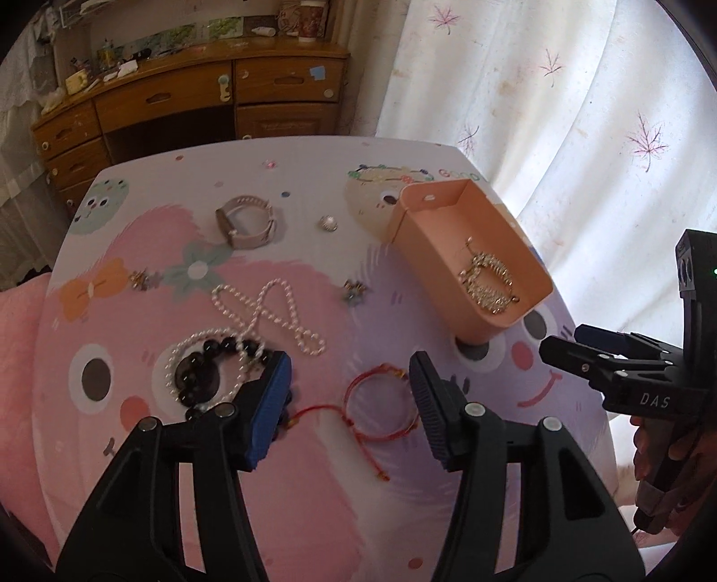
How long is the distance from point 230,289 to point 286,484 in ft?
0.56

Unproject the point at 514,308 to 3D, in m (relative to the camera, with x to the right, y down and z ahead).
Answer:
(0.183, 0.032, 0.269)

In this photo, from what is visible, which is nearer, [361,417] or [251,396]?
[251,396]

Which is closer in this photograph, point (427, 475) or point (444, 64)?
point (427, 475)

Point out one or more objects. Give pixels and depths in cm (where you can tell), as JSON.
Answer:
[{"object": "red cord bracelet", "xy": [381, 403]}, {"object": "watch", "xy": [246, 219], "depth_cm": 28.0}, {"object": "worktop", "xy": [313, 188], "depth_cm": 32.5}, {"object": "white pearl strand", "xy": [269, 314]}]

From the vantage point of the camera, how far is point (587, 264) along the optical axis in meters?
0.27

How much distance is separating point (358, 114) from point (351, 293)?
0.69 metres

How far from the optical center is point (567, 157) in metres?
0.24

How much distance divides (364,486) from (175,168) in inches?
17.23

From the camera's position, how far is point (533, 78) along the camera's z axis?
25.5 cm

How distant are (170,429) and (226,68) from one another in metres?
0.89

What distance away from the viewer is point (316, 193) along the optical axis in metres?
0.32

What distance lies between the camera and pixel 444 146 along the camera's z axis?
0.47 meters

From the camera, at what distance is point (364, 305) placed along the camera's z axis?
24.8 centimetres

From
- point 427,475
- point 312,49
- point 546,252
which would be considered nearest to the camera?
point 427,475

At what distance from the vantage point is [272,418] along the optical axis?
84 mm

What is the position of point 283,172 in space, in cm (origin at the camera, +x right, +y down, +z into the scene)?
(-8.9, -14.3, 33.5)

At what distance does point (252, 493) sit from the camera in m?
0.14
